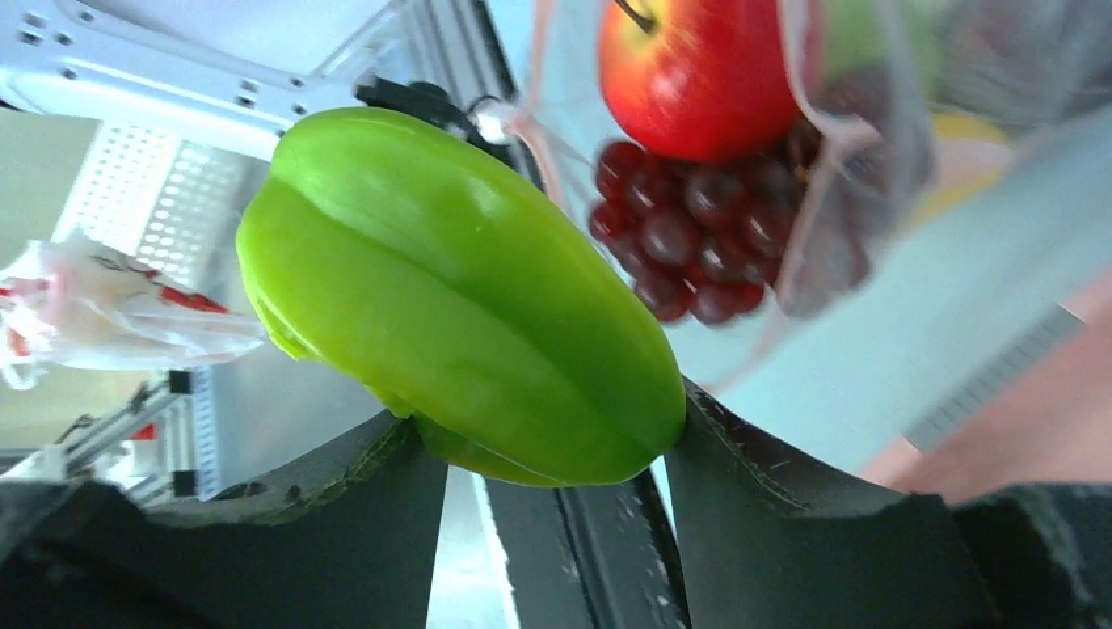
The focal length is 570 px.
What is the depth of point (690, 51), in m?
0.18
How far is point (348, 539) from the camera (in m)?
0.07
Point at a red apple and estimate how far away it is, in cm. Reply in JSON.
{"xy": [693, 75], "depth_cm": 18.3}
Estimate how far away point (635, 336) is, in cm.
9.6
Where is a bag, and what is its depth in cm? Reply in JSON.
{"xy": [99, 313], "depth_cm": 50.1}
